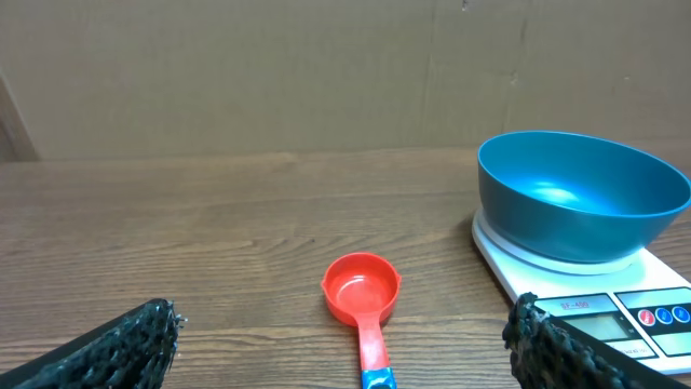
Input: Relative to the scale at (x=605, y=308), which way is the scoop at (x=362, y=291) in the photo: right or left? Answer in JSON.
Output: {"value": "left"}
Input: To bring the scoop at (x=362, y=291) to the bowl at (x=584, y=200), is the motion to the right or to the left in the image? Answer in JSON.
Output: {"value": "right"}
Input: Vertically in the frame, which direction is the scoop at (x=362, y=291) from the bowl at (x=584, y=200): down or up? Answer in JSON.
Output: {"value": "down"}
Input: If the robot picked up the scale at (x=605, y=308), which way would it have to carry it in the image to reach the bowl at (x=584, y=200), down or up? Answer in JSON.
Output: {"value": "up"}
